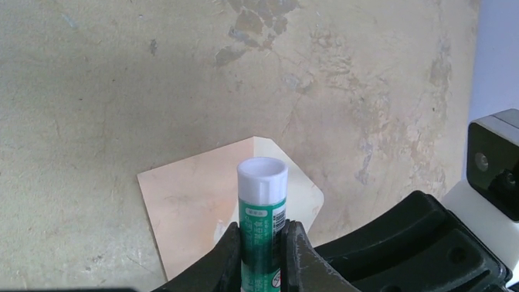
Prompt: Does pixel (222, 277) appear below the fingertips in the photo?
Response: yes

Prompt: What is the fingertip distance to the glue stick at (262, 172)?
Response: 3.5 cm

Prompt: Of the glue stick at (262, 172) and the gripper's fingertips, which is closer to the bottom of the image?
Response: the gripper's fingertips

